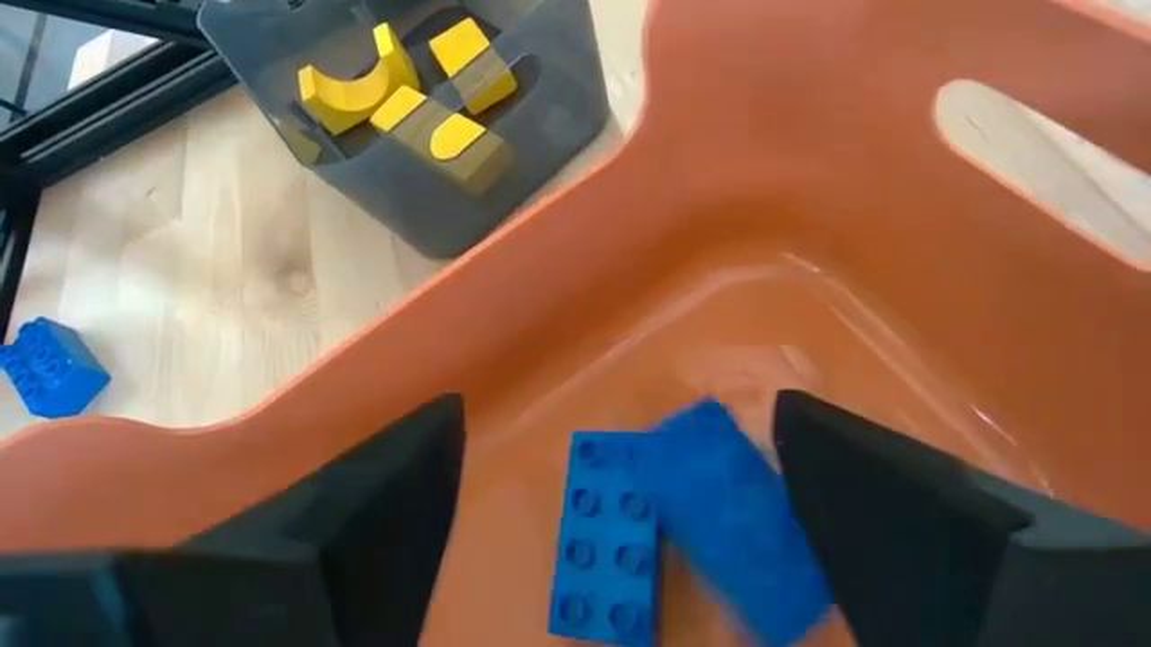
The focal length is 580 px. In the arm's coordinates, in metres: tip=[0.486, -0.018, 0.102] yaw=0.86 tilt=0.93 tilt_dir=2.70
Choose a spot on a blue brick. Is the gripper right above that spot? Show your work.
Blue brick: pixel (709, 478)
Spot straight below the gripper: (691, 494)
Offset right in the picture ≈ 0.006 m
Offset up in the picture ≈ 0.004 m
Picture right, in the arm's axes = (cos(yaw), sin(yaw)) = (cos(0.86), sin(0.86)) = (0.652, 0.758)
Picture up, in the arm's axes = (-sin(yaw), cos(yaw)) = (-0.758, 0.652)
Move = offset right · picture right + offset up · picture up = 0.006 · (0.652, 0.758) + 0.004 · (-0.758, 0.652) = (0.001, 0.007) m
New position = tip + move = (0.486, -0.018) + (0.001, 0.007) = (0.487, -0.011) m
Distance to move = √(0.001² + 0.007²) = 0.007 m
Lined up (within 0.02 m)? 0.007 < 0.02, so yes
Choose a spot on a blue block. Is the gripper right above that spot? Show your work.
Blue block: pixel (605, 584)
Spot straight below the gripper: (691, 494)
Offset right in the picture ≈ -0.029 m
Offset up in the picture ≈ -0.022 m
Picture right, in the arm's axes = (cos(yaw), sin(yaw)) = (cos(0.86), sin(0.86)) = (0.652, 0.758)
Picture up, in the arm's axes = (-sin(yaw), cos(yaw)) = (-0.758, 0.652)
Move = offset right · picture right + offset up · picture up = -0.029 · (0.652, 0.758) + (-0.022) · (-0.758, 0.652) = (-0.002, -0.036) m
New position = tip + move = (0.486, -0.018) + (-0.002, -0.036) = (0.484, -0.054) m
Distance to move = √((-0.002)² + (-0.036)²) = 0.036 m
Lined up (within 0.02 m)? 0.036 ≥ 0.02, so no
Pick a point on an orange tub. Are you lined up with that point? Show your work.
Orange tub: pixel (785, 250)
Spot straight below the gripper: (691, 494)
Offset right in the picture ≈ 0.041 m
Offset up in the picture ≈ 0.089 m
Picture right, in the arm's axes = (cos(yaw), sin(yaw)) = (cos(0.86), sin(0.86)) = (0.652, 0.758)
Picture up, in the arm's axes = (-sin(yaw), cos(yaw)) = (-0.758, 0.652)
Move = offset right · picture right + offset up · picture up = 0.041 · (0.652, 0.758) + 0.089 · (-0.758, 0.652) = (-0.041, 0.089) m
New position = tip + move = (0.486, -0.018) + (-0.041, 0.089) = (0.445, 0.071) m
Distance to move = √((-0.041)² + 0.089²) = 0.098 m
Lined up (within 0.02 m)? 0.098 ≥ 0.02, so no
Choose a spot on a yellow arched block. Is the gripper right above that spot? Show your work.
Yellow arched block: pixel (342, 101)
Spot straight below the gripper: (691, 494)
Offset right in the picture ≈ -0.177 m
Offset up in the picture ≈ 0.237 m
Picture right, in the arm's axes = (cos(yaw), sin(yaw)) = (cos(0.86), sin(0.86)) = (0.652, 0.758)
Picture up, in the arm's axes = (-sin(yaw), cos(yaw)) = (-0.758, 0.652)
Move = offset right · picture right + offset up · picture up = -0.177 · (0.652, 0.758) + 0.237 · (-0.758, 0.652) = (-0.295, 0.020) m
New position = tip + move = (0.486, -0.018) + (-0.295, 0.020) = (0.191, 0.002) m
Distance to move = √((-0.295)² + 0.020²) = 0.296 m
Lined up (within 0.02 m)? 0.296 ≥ 0.02, so no
